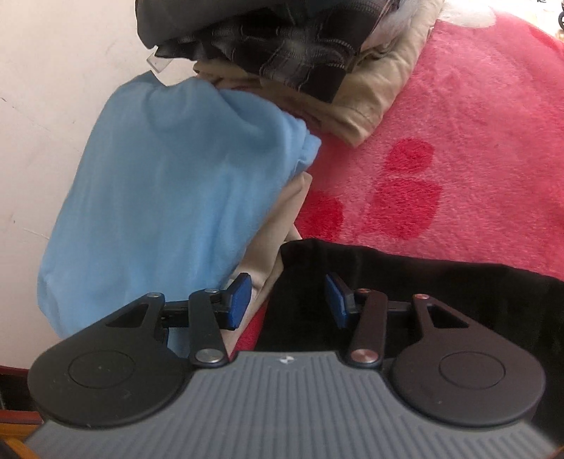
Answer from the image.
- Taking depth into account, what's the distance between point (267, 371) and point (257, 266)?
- 126mm
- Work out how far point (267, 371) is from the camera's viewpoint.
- 54mm
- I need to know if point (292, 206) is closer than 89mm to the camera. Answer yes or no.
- no
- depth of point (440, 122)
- 185mm
